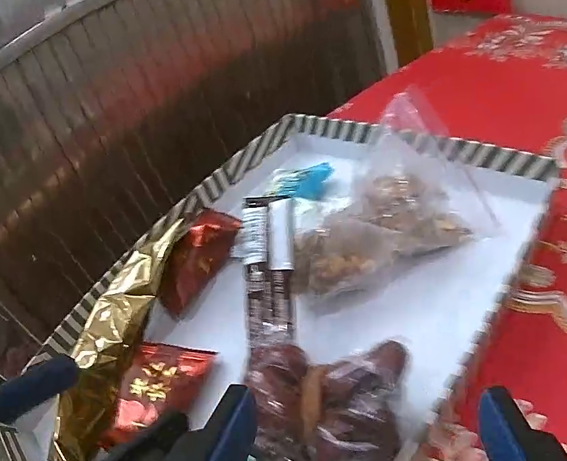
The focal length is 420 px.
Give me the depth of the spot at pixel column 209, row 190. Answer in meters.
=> 0.313
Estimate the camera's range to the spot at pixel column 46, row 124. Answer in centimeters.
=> 42.1
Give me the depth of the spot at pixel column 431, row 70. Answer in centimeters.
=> 43.5
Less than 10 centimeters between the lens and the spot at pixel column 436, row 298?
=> No.
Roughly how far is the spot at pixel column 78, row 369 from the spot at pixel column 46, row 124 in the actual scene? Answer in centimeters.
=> 33.7
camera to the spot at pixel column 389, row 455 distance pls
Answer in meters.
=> 0.131
